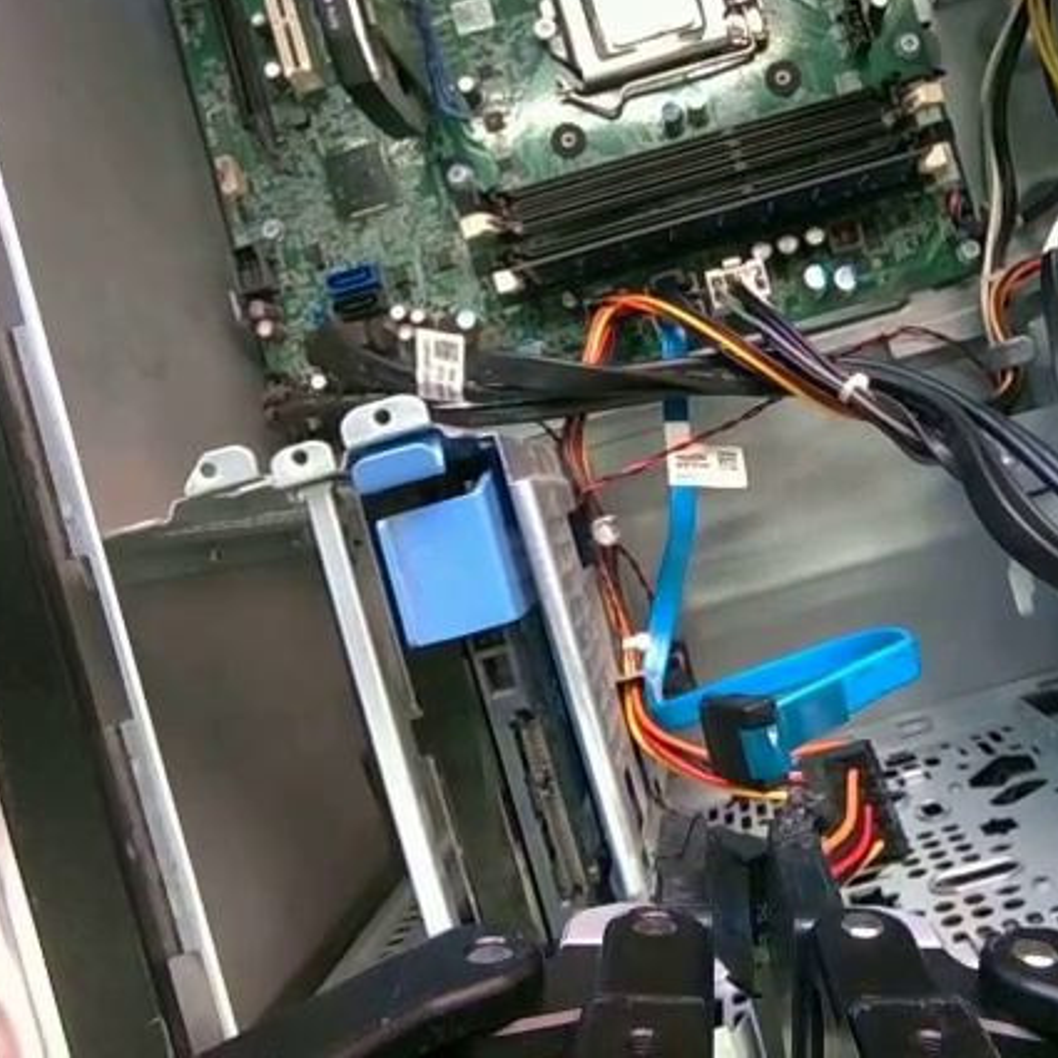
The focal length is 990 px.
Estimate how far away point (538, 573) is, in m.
0.201
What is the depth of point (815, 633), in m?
0.348
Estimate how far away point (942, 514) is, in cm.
34.7
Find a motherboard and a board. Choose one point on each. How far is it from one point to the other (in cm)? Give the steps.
Motherboard: pixel (509, 93), depth ~ 33.3 cm
Board: pixel (319, 200), depth ~ 33.4 cm
Difference in the image plane ~ 7.4 cm
Depth difference = 33.4 - 33.3 = 0.1 cm
Distance = sqrt(difference in the image plane**2 + depth difference**2) = sqrt(7.4**2 + 0.1**2) = 7.4 cm
